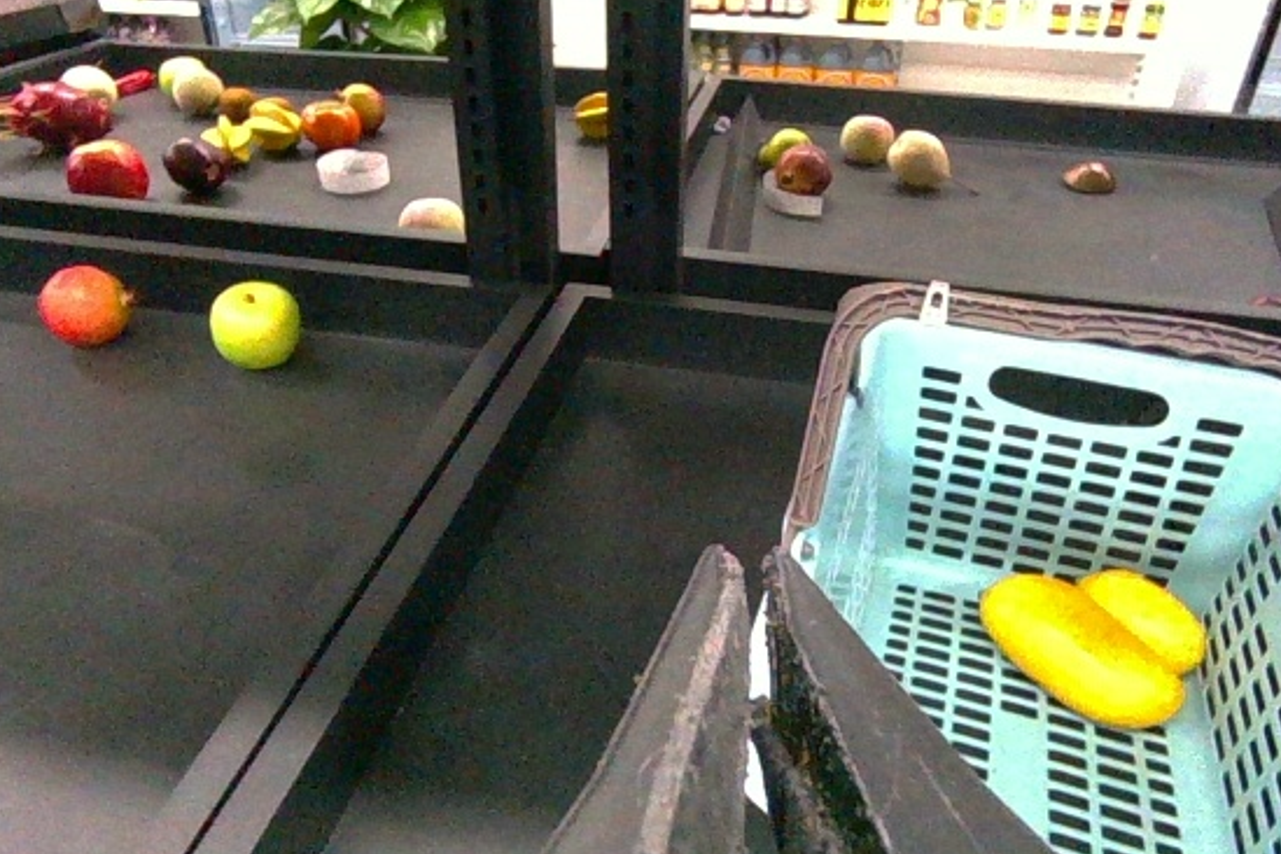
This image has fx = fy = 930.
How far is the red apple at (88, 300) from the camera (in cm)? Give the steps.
True size ≈ 8.0 cm
Opposite edges: (68, 341), (103, 270)
Size in the image = √((103 - 68)² + (341 - 270)²) = 79 px
Depth = focal length × true size / size in the image = 930 × 8.0 / 79 = 94.2 cm
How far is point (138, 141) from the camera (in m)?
1.498
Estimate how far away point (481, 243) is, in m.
0.925
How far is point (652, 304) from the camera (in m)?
0.918
